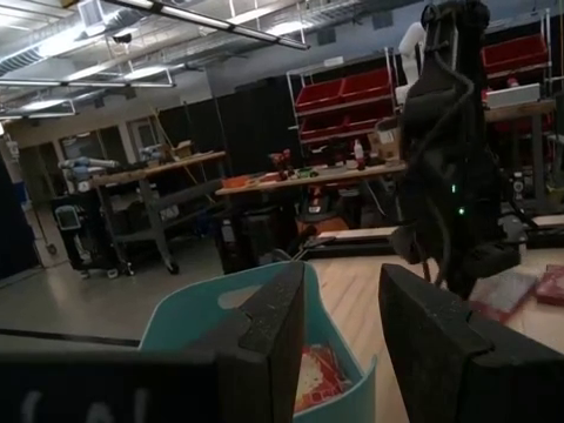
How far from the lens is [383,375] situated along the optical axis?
414mm

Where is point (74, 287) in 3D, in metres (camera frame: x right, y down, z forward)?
(-2.197, 0.808, 4.214)

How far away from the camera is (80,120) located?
220.08 inches

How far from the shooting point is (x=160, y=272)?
13.437ft

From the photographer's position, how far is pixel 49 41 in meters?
4.78

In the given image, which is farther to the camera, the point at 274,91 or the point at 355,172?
the point at 274,91

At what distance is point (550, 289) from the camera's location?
47.6 centimetres

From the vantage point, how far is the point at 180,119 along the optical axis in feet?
16.55

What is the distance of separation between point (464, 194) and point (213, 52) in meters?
5.47

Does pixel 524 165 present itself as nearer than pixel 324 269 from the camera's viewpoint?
No

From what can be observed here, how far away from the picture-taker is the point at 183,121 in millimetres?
5019

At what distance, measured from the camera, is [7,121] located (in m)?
5.63

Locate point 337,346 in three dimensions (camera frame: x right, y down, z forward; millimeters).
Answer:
(56, 133, 371)

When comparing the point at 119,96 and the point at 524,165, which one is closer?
the point at 524,165

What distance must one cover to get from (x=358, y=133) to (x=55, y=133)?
4.44 meters

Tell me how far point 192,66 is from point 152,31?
2.133ft

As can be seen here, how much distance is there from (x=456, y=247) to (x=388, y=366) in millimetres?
157
